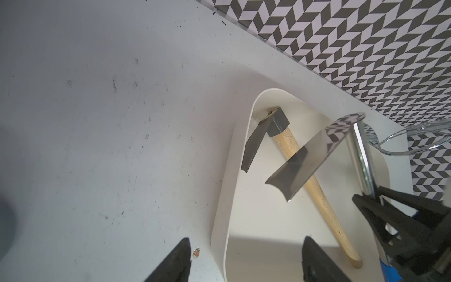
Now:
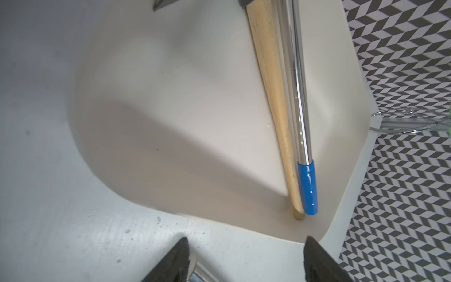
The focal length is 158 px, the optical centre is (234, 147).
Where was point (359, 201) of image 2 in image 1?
hidden
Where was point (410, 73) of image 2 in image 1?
[410, 90]
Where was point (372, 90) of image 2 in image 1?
[381, 111]
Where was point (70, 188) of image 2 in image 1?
hidden
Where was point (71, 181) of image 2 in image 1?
hidden
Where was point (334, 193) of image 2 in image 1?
hidden
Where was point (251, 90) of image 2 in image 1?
[273, 161]
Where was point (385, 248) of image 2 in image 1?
out of view
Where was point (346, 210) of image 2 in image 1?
hidden
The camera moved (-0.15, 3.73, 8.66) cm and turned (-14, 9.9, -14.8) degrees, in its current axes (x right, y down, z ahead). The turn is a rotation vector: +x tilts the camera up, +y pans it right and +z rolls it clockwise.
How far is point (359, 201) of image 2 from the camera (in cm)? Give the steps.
In image 1: hidden, so can't triangulate
Depth ≈ 66.2 cm
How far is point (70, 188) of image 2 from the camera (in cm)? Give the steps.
In image 1: hidden, so can't triangulate
Depth ≈ 13.4 cm
